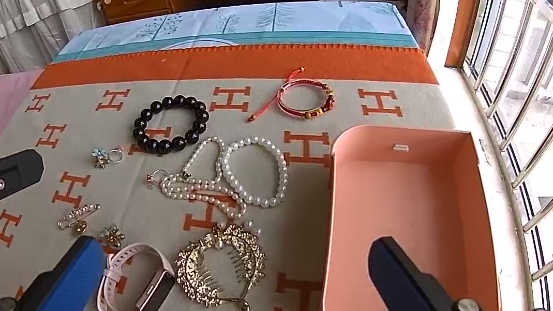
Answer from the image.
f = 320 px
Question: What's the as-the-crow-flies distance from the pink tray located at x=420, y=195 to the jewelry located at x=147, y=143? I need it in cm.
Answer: Roughly 28.1 centimetres.

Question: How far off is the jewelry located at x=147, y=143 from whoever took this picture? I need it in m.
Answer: Roughly 0.337 metres.

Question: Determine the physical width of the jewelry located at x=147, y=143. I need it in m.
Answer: Something like 0.090 metres.

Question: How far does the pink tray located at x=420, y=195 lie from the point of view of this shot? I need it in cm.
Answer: About 24.5 centimetres.

